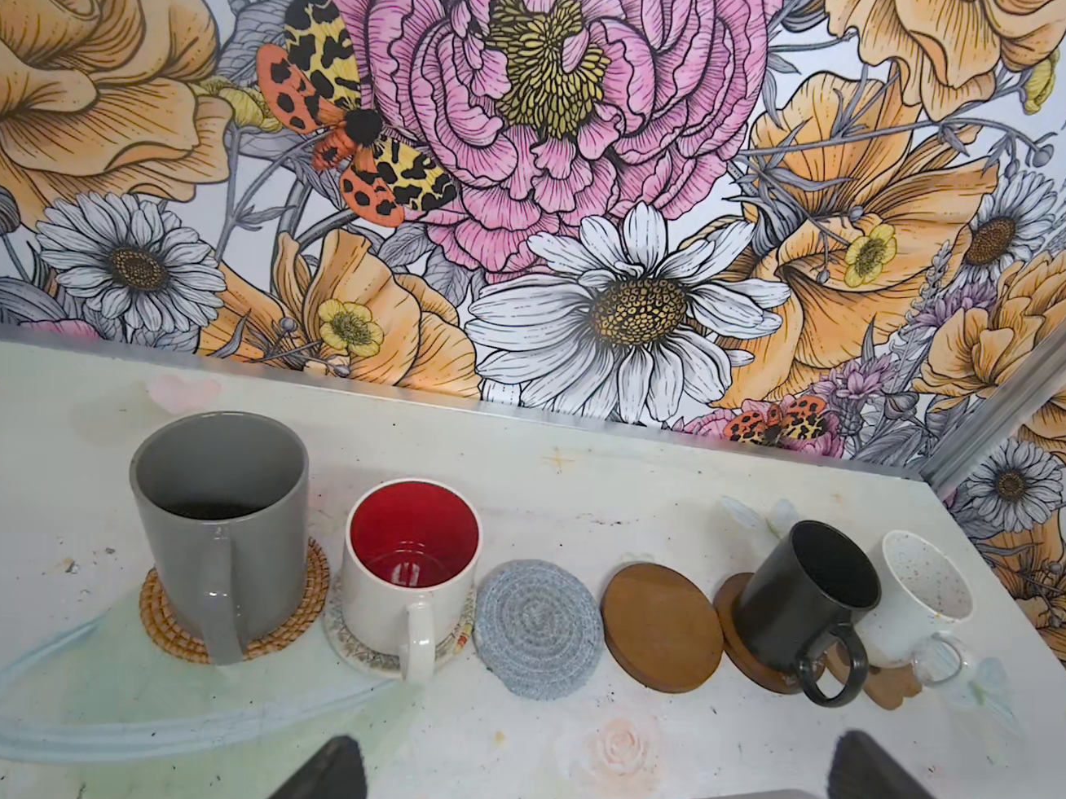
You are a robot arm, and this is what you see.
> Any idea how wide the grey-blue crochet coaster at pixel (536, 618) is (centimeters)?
It measures about 10 centimeters.
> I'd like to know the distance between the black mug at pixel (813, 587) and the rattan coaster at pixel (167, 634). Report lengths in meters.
approx 0.43 meters
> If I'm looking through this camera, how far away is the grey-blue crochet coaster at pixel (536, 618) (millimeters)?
431 millimeters or so.
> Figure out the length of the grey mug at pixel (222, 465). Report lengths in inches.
5 inches, roughly.
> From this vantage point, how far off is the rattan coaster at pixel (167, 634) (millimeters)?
It's roughly 338 millimeters from the lens.
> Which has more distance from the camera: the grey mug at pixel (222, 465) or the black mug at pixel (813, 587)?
That's the black mug.
